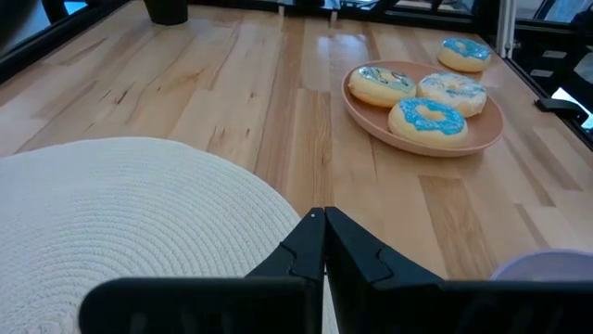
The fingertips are 12.0 centimetres off the table.
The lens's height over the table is 21.0 centimetres.
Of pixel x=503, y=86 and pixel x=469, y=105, pixel x=503, y=86 is lower.
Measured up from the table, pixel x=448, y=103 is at 3.4 centimetres.
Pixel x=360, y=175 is 0.0 centimetres above the table.
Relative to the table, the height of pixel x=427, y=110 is 3.7 centimetres.
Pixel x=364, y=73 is 3.9 centimetres above the table.
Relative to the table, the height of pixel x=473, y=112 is 2.6 centimetres.
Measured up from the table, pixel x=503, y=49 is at 1.8 centimetres.
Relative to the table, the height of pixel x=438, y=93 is 3.7 centimetres.
